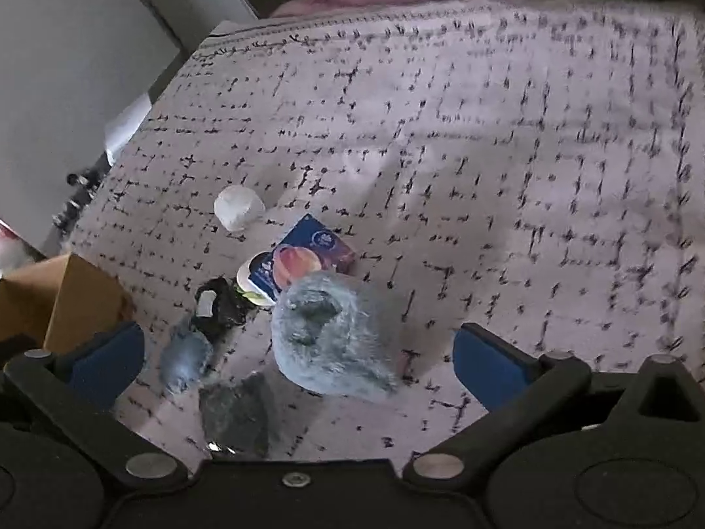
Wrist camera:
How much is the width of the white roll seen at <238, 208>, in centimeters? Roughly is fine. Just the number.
5
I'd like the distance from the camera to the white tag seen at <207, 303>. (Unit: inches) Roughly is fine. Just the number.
17
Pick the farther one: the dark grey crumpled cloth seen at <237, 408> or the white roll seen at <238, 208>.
white roll
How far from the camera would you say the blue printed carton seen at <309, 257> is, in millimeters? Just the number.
373
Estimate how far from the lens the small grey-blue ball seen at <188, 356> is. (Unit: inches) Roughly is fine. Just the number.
16
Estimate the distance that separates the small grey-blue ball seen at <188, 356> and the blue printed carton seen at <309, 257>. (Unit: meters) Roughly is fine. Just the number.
0.14
